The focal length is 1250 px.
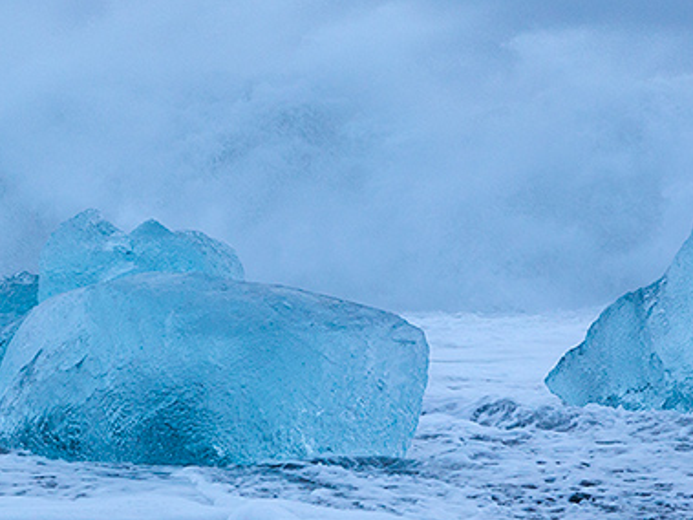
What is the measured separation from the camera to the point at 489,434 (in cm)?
536

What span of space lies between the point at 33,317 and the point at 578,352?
273 cm

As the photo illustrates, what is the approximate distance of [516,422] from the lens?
5745 millimetres

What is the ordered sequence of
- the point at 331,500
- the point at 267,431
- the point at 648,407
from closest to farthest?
the point at 331,500 → the point at 267,431 → the point at 648,407

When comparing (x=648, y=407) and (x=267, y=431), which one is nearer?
(x=267, y=431)

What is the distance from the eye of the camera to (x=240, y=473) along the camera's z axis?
172 inches

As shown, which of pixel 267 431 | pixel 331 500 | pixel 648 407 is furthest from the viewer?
pixel 648 407

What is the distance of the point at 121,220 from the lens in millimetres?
15639

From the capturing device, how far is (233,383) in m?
4.55

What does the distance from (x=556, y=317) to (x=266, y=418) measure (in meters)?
8.61

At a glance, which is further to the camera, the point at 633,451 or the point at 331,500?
the point at 633,451

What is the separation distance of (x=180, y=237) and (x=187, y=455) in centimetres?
371

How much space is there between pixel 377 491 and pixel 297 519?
592 mm

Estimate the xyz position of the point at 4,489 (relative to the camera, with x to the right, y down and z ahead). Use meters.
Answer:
(-1.09, 0.73, 3.88)

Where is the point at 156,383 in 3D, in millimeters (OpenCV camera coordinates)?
(-703, 458, 4555)

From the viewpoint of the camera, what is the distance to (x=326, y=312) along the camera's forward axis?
4761 millimetres

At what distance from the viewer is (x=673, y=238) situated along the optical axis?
1559 centimetres

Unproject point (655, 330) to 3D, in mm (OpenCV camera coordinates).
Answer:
(1450, 339, 5941)

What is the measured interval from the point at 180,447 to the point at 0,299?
4.96 meters

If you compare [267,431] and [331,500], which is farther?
[267,431]

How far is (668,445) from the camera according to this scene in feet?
16.6

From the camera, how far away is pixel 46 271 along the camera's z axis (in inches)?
331

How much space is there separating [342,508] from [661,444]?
1870mm
